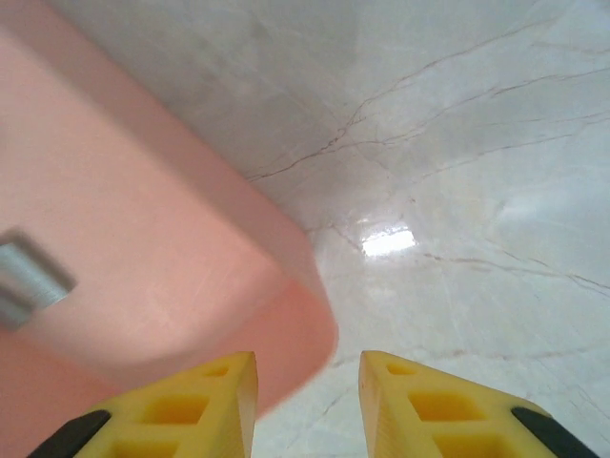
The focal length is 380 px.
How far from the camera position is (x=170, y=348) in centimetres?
15.8

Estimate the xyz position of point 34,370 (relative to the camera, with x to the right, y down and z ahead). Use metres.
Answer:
(-0.107, 0.057, 0.150)

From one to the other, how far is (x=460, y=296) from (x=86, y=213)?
0.141 metres

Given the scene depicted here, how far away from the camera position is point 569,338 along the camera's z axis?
15.7cm

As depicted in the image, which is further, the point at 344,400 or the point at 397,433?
the point at 344,400

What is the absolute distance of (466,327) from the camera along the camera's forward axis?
15.4 cm

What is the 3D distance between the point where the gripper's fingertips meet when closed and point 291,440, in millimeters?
120

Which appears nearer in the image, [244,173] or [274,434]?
[244,173]

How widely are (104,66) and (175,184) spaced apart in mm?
39

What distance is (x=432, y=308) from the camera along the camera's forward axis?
0.489 ft

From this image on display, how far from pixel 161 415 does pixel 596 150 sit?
14.4cm

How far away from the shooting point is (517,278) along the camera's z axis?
0.467ft

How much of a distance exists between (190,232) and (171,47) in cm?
5.9

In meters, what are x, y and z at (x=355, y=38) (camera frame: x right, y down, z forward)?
(0.015, -0.053, 0.103)

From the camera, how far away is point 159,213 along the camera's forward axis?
128 mm

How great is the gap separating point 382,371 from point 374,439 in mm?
15

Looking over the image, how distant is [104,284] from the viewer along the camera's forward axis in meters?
0.143

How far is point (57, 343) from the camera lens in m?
0.157

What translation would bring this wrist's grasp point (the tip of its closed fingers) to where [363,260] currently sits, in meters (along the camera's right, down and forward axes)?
(0.022, -0.024, 0.045)

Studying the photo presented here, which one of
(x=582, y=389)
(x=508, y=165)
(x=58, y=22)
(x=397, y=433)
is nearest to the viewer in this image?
(x=397, y=433)

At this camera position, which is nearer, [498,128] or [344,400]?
[498,128]

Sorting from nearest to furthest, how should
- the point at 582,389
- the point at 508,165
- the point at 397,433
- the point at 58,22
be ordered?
the point at 397,433
the point at 58,22
the point at 508,165
the point at 582,389

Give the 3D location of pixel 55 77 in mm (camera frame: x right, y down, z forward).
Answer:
(-71, -44, 108)

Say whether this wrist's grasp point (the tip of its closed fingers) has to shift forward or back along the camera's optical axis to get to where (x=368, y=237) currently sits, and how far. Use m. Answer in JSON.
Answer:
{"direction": "forward", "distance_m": 0.041}

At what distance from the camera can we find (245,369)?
0.080 metres

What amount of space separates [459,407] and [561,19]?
0.344 feet

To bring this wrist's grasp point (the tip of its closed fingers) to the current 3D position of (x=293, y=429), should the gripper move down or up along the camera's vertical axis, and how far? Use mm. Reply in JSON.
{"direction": "down", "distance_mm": 64}
